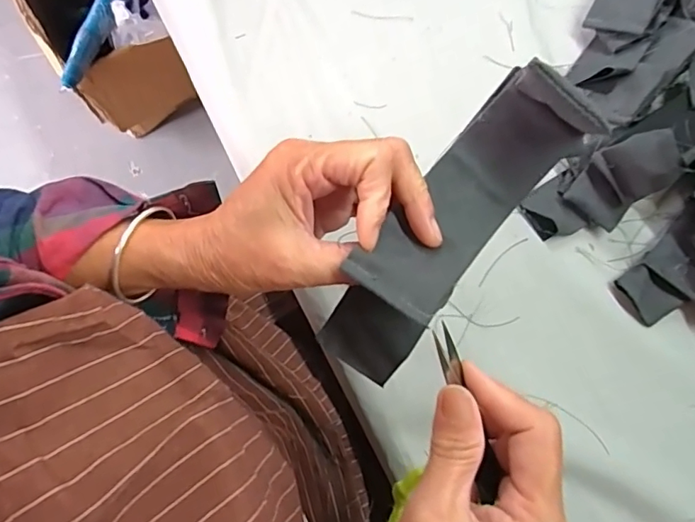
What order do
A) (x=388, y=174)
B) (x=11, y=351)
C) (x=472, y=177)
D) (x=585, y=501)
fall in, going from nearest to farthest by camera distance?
(x=11, y=351) → (x=388, y=174) → (x=472, y=177) → (x=585, y=501)

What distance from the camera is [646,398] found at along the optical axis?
0.38 meters

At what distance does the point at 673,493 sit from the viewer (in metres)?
0.36

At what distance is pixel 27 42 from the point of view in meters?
1.26

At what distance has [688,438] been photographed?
37.5 cm

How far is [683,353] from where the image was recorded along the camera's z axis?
1.259 ft

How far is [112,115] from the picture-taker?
1.06 metres

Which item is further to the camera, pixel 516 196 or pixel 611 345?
pixel 611 345

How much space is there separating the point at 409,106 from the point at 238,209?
250 millimetres

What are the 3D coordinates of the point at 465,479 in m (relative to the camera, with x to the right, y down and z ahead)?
(0.048, 0.088, 0.209)

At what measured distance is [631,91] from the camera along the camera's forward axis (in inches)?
15.60

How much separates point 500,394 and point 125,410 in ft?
0.51

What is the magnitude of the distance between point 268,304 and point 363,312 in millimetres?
220

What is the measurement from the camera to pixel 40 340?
178mm

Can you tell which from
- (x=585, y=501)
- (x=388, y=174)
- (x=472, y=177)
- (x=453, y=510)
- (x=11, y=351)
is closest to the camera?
(x=11, y=351)

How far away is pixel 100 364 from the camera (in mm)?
205

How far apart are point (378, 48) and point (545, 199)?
18.8cm

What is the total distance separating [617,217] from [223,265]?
30.4 cm

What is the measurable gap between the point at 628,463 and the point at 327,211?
29.2cm

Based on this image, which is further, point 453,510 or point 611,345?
point 611,345

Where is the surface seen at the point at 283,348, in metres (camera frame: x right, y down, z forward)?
(-0.056, 0.076, 0.444)

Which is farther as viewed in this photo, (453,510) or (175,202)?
(175,202)

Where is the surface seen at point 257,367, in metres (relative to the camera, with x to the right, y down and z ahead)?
(-0.071, 0.084, 0.405)
